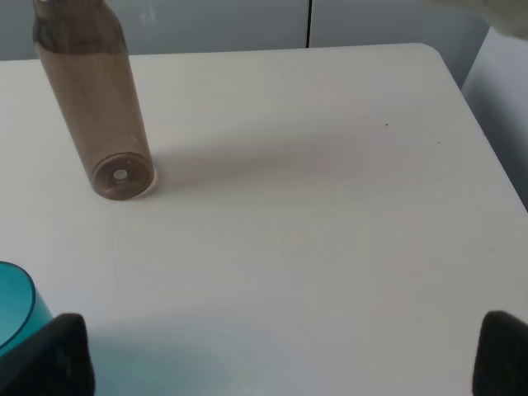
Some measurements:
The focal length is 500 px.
[request] Would the gripper still be short of the bottle at (95, 98) after advancing 200 millimeters in the direction it points? Answer yes or no.
[reply] Yes.
[request] What direction, left or right, puts the gripper in line with the bottle at (95, 98)?
[reply] Left.
